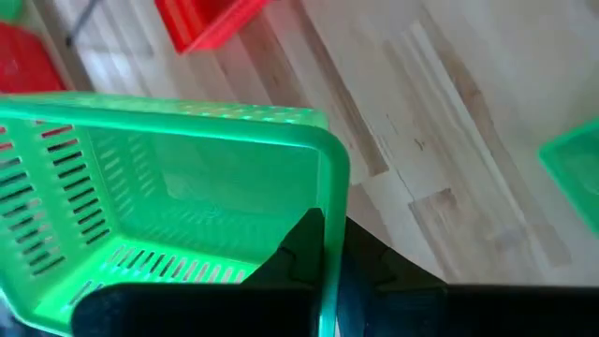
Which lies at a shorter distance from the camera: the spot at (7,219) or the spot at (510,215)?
the spot at (7,219)
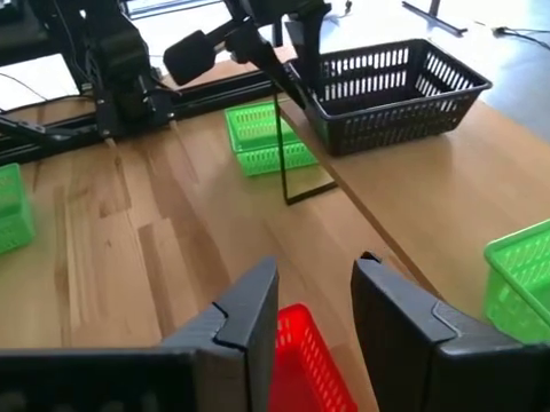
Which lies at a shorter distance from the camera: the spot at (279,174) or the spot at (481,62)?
the spot at (279,174)
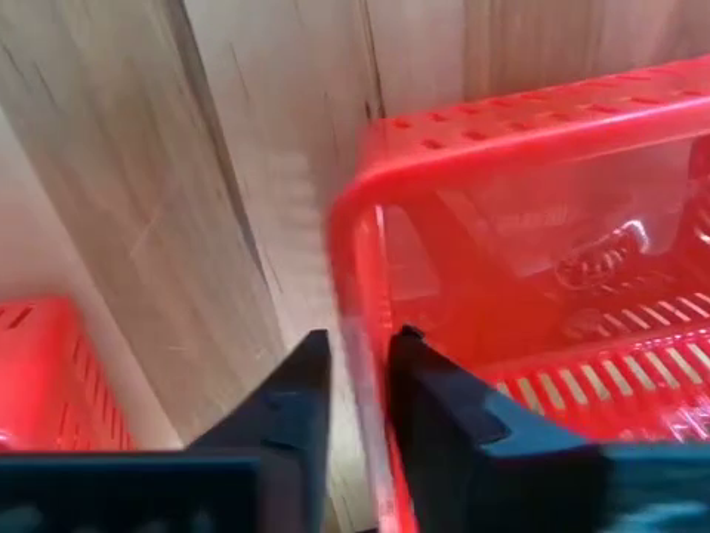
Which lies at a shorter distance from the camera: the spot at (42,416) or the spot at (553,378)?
the spot at (42,416)
